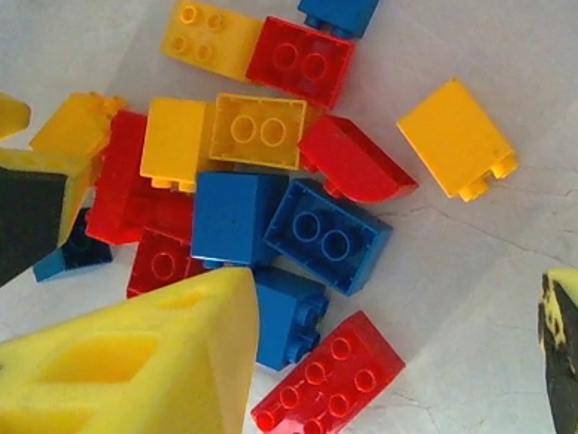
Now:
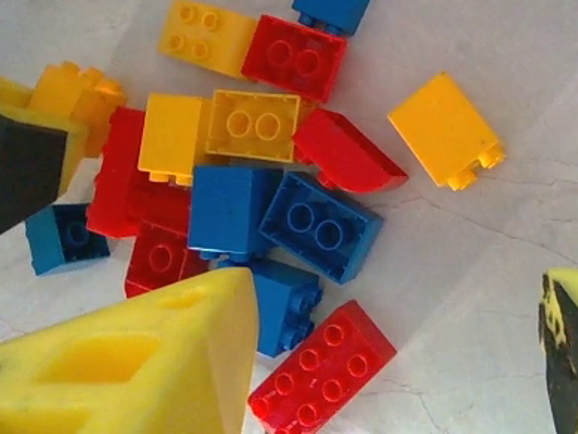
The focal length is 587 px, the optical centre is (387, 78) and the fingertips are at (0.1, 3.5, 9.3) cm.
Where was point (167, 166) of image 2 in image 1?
[170, 172]
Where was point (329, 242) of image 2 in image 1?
[336, 252]
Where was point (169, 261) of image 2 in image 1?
[171, 269]
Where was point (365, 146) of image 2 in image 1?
[373, 154]
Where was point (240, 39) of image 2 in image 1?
[245, 41]
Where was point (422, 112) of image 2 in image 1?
[432, 119]
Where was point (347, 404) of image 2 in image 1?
[353, 419]
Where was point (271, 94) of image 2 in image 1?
[276, 99]
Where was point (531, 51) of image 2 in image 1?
[546, 56]
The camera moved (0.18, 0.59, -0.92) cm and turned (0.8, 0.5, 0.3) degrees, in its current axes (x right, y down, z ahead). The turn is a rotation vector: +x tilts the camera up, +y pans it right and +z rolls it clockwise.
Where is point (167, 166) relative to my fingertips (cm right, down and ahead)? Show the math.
In image 1: (170, 172)
Lens distortion: small
Corrected for the turn = (170, 172) rotated by (-0.8, -0.5, -0.3) degrees = (164, 182)
Shift in y = 182 - 166 = 16 px
Pixels from centre = 182 - 78 = 104 px
Depth = (focal length · move down - pixels from centre · move ahead) / shift = (587 · 0.59 - 104 · (-0.92)) / 16 = (346.33 - (-95.68)) / 16 = 442.01 / 16 = 27.6 cm
Right of the camera = (x - centre x) · depth / focal length = (167 - 387) · 27.6 / 587 = -10.3 cm
Down from the camera = (y - centre y) · depth / focal length = (166 - 78) · 27.6 / 587 = 4.1 cm
Offset = (right, down, depth) - fingertips = (-10.3, 4.1, 27.6) - (0.1, 3.5, 9.3) = (-10.4, 0.6, 18.3) cm
Would closing now pinch that exact spot? no
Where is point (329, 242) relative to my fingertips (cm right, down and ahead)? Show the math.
In image 1: (336, 252)
Lens distortion: small
Corrected for the turn = (336, 252) rotated by (-0.8, -0.5, -0.3) degrees = (332, 261)
Shift in y = 261 - 242 = 19 px
Pixels from centre = 261 - 78 = 183 px
Depth = (focal length · move down - pixels from centre · move ahead) / shift = (587 · 0.59 - 183 · (-0.92)) / 19 = (346.33 - (-168.36)) / 19 = 514.69 / 19 = 27.1 cm
Right of the camera = (x - centre x) · depth / focal length = (329 - 387) · 27.1 / 587 = -2.7 cm
Down from the camera = (y - centre y) · depth / focal length = (242 - 78) · 27.1 / 587 = 7.6 cm
Offset = (right, down, depth) - fingertips = (-2.7, 7.6, 27.1) - (0.1, 3.5, 9.3) = (-2.8, 4.1, 17.8) cm
Would closing now pinch that exact spot? no
